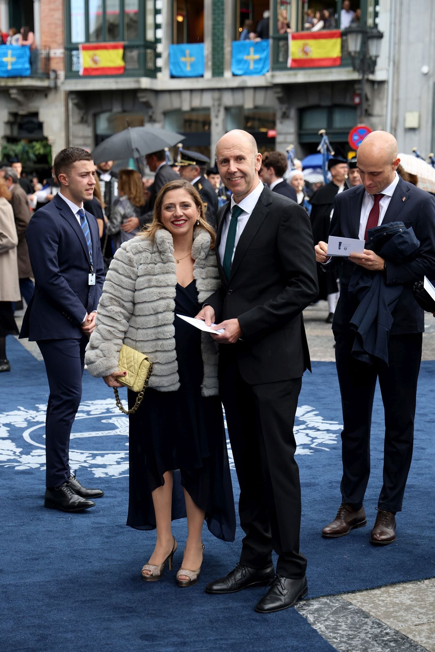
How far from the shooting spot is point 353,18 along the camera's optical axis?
26547 mm

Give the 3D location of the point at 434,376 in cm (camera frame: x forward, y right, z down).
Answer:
(913, 217, 50)

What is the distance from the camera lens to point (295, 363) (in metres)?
4.06

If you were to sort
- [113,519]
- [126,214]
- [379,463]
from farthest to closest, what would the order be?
[126,214], [379,463], [113,519]

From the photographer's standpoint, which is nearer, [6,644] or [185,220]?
[6,644]

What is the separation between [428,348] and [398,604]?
694 cm

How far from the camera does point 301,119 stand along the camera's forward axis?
27.9m

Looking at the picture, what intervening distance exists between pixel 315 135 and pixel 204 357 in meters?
24.3

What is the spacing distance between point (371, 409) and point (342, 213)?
1.08 meters

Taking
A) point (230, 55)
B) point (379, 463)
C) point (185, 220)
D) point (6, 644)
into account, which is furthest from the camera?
point (230, 55)

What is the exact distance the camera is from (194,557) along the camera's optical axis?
4.33 m

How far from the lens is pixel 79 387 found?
17.9 ft

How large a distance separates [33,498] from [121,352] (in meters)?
1.77

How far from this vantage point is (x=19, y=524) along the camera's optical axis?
16.8 ft

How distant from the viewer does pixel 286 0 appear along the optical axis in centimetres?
2730

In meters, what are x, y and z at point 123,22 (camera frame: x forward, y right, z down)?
(29.25, -3.01, -9.72)

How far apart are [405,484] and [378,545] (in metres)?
0.62

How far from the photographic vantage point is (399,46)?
26.1m

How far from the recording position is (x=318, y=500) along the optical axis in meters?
5.45

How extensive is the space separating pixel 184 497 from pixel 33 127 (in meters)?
29.0

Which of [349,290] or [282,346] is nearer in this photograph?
[282,346]

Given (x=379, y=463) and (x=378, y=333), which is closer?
(x=378, y=333)

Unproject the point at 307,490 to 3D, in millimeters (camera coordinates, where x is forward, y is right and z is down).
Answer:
(5645, 555, 1017)
